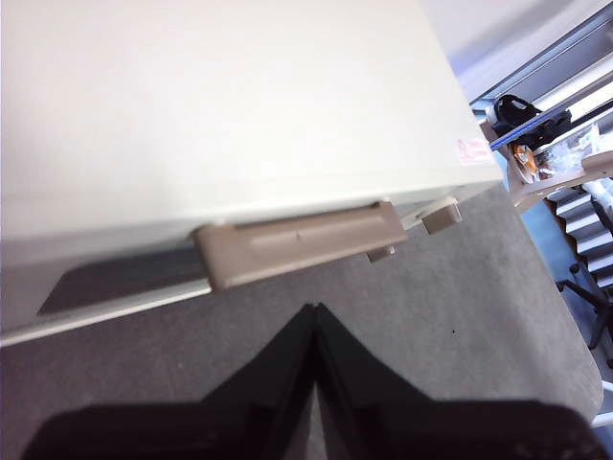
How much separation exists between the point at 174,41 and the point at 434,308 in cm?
46.9

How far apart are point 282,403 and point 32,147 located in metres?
0.12

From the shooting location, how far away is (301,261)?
8.07 inches

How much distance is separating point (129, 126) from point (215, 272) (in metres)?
0.06

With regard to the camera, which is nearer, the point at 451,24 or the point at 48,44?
the point at 48,44

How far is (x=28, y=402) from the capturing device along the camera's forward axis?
0.27m

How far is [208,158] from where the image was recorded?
0.582 ft

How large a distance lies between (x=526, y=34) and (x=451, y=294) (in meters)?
0.90

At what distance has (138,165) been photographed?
0.16 meters

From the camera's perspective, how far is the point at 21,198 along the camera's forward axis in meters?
0.13

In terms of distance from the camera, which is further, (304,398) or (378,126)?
(378,126)

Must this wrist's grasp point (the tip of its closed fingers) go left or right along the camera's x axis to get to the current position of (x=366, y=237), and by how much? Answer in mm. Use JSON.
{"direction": "right", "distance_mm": 28}

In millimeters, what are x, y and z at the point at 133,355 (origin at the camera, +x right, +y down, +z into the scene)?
(-133, 92, 323)

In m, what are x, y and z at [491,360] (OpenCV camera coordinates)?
(0.243, 0.178, 0.597)

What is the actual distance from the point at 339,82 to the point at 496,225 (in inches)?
23.49

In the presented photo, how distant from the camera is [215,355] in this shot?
1.185ft

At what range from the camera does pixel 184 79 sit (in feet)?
0.61

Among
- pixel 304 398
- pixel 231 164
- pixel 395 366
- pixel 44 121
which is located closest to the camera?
pixel 304 398

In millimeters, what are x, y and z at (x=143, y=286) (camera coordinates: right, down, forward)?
(-95, 31, 244)

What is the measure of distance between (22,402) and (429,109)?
13.13 inches

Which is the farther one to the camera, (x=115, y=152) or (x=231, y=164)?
(x=231, y=164)

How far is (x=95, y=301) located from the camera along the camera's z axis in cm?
23.6

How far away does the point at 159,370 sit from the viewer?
33.0 centimetres

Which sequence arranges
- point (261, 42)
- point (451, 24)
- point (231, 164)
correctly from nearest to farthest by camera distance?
point (231, 164)
point (261, 42)
point (451, 24)

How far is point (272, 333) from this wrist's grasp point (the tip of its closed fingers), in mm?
289

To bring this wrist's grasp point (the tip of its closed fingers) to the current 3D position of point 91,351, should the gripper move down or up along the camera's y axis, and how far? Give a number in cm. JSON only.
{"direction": "down", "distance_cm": 5.5}

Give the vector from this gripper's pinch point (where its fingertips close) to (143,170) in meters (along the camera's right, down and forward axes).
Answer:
(-0.063, -0.052, 0.034)
